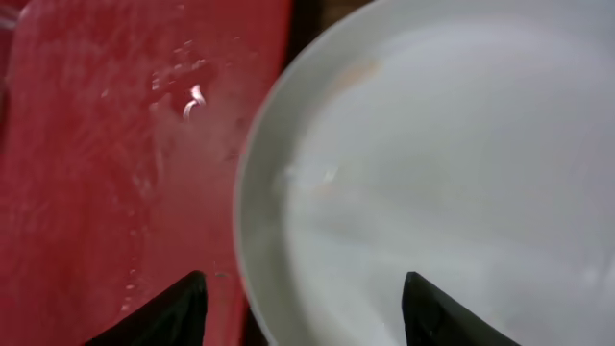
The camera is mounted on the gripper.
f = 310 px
> How much further along its pointing direction must the tool tip go to reach the level of the tray at <116, 144> (millimetres)? Answer in a sentence.
The tray at <116, 144> is 135mm ahead.
> How much further along its pointing direction must the tool tip go to reach the level of the plate at <442, 163> (millimetres)? Answer in a sentence.
The plate at <442, 163> is 61mm ahead.
> Give the two-axis move, ignoring depth, that centers the gripper on the plate at <442, 163>. Use millimetres. Tell me briefly.
Roughly 63mm right and 15mm up.
> Which side would I find the tray at <116, 144> on relative to my fingers, left or right? Tell me briefly.
The tray at <116, 144>? left.
